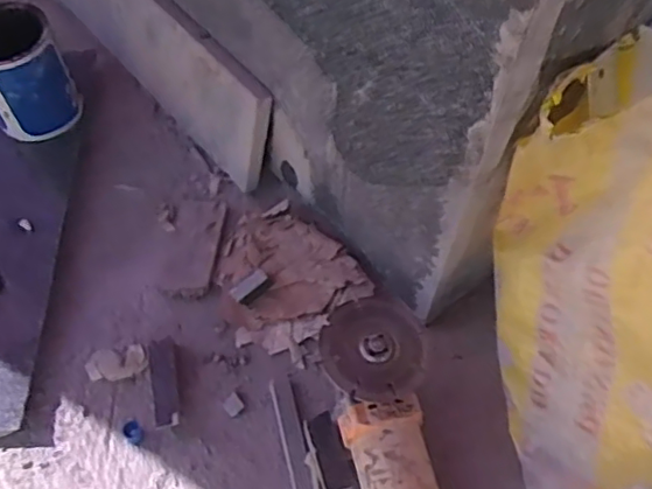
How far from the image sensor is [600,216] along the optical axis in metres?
0.510

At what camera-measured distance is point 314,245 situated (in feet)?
2.432

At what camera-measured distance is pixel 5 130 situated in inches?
32.62

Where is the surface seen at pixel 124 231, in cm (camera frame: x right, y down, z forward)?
(-22.6, -1.4, 77.1)

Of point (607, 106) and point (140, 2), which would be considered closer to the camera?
point (607, 106)

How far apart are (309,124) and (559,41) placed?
30.3 cm

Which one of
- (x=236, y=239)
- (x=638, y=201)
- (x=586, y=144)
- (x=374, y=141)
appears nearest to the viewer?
(x=638, y=201)

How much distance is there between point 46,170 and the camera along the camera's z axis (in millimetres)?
808

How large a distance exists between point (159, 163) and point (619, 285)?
55.7 cm

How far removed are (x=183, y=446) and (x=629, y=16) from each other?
1.738ft

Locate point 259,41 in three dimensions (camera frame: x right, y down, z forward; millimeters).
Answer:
(-65, -199, 666)

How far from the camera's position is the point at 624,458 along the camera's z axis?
0.567 metres

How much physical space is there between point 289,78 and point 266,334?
0.856ft

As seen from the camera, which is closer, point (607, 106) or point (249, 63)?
point (607, 106)

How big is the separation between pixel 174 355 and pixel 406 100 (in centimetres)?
35.6

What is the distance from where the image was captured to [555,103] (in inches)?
18.08

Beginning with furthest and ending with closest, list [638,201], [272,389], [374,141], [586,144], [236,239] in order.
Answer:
[236,239]
[272,389]
[374,141]
[586,144]
[638,201]

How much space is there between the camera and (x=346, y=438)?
0.615 metres

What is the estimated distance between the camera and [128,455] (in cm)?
64.2

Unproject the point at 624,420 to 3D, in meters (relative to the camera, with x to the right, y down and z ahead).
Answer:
(0.244, 0.144, 0.544)

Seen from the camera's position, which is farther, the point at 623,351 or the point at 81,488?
the point at 81,488

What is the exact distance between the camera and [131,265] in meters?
0.748

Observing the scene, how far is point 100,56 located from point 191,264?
0.356 metres
